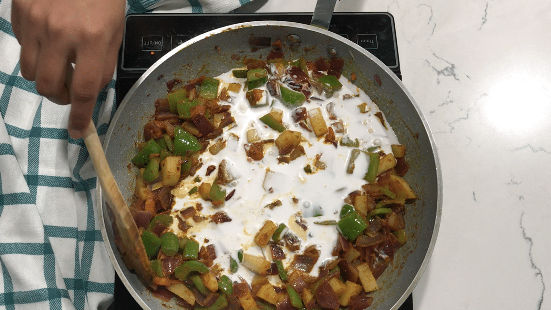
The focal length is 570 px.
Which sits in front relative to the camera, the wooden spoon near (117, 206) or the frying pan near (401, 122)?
The wooden spoon.

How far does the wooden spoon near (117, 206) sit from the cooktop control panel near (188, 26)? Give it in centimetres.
20 cm.

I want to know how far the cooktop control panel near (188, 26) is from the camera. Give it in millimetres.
554 mm.

